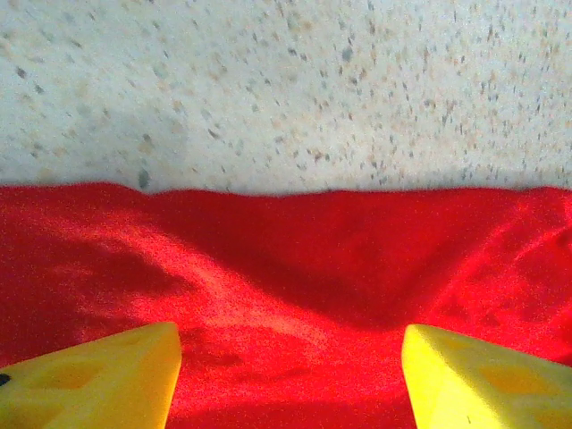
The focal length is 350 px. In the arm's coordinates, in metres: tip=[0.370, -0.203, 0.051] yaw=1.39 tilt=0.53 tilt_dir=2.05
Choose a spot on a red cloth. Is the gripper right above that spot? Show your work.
Red cloth: at (295, 295)
Spot straight below the gripper: (264, 311)
Gap right in the picture ≈ 0.010 m
Gap up in the picture ≈ 0.005 m
Picture right, in the arm's axes = (cos(yaw), sin(yaw)) = (cos(1.39), sin(1.39)) = (0.180, 0.984)
Picture up, in the arm's axes = (-sin(yaw), cos(yaw)) = (-0.984, 0.180)
Move = gap right × picture right + gap up × picture up = 0.010 × (0.180, 0.984) + 0.005 × (-0.984, 0.180) = (-0.003, 0.011) m
Goal = tip + move = (0.370, -0.203) + (-0.003, 0.011) = (0.367, -0.192) m
Distance to move = √((-0.003)² + 0.011²) = 0.011 m
Lined up (within 0.02 m)? 0.011 < 0.02, so yes
